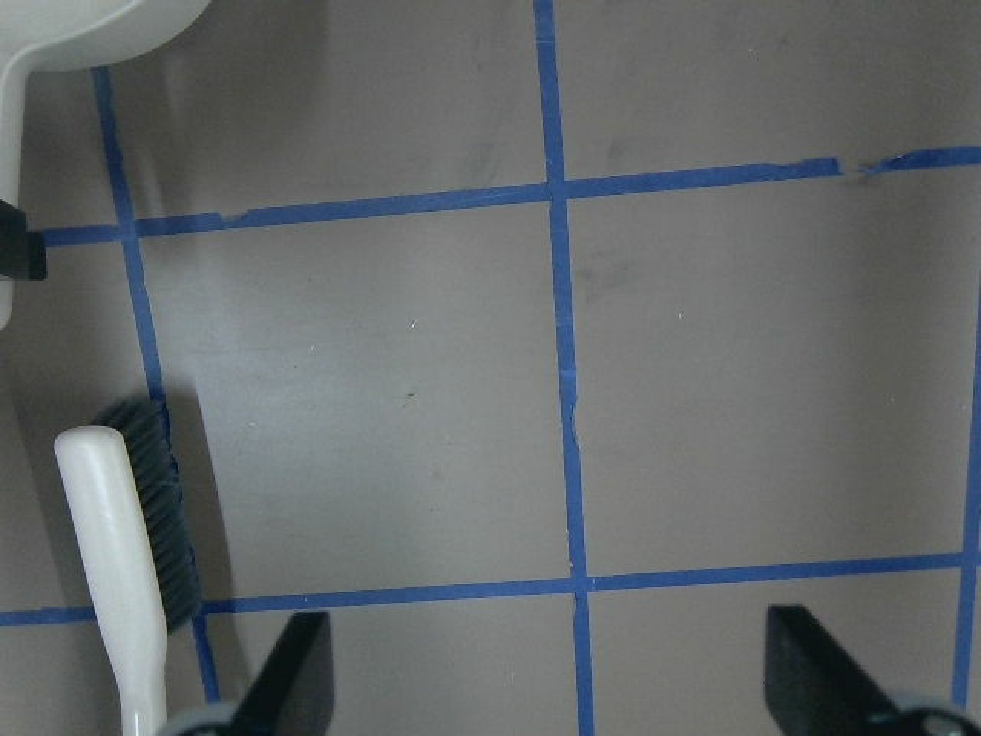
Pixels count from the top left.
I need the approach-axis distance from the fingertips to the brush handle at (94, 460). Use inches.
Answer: 8 inches
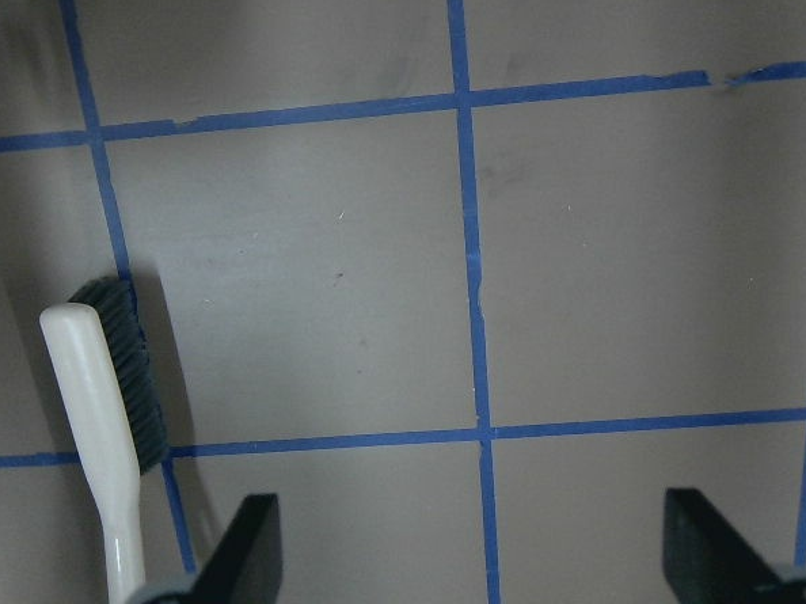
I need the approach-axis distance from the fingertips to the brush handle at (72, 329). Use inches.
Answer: 9 inches
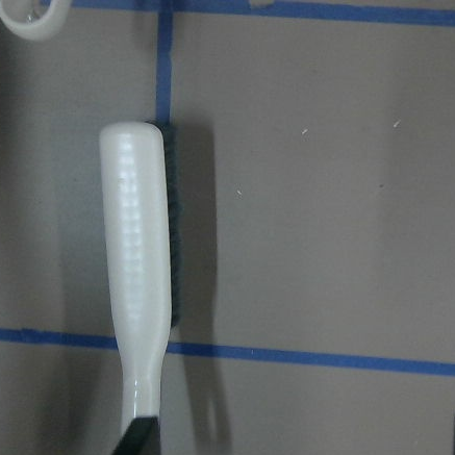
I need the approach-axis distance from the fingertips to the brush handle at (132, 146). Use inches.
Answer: 5 inches
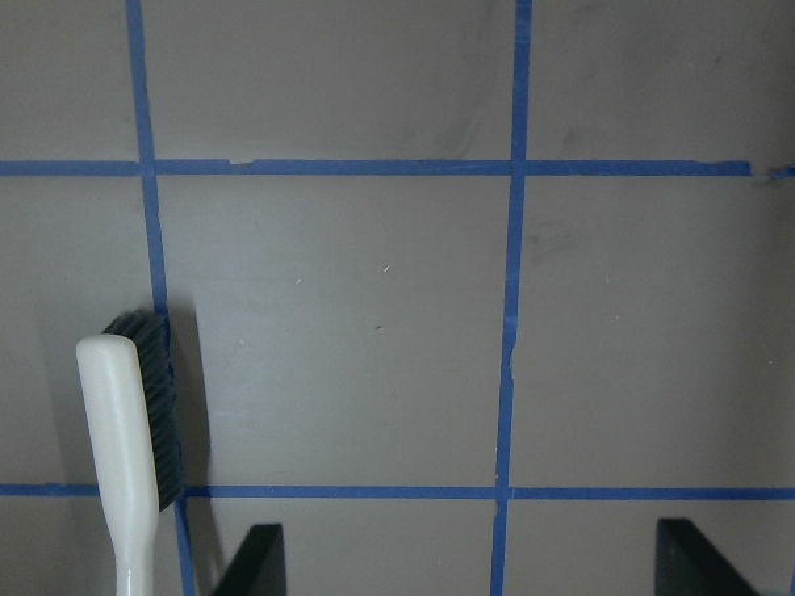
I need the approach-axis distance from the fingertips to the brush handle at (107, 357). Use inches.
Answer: 8 inches
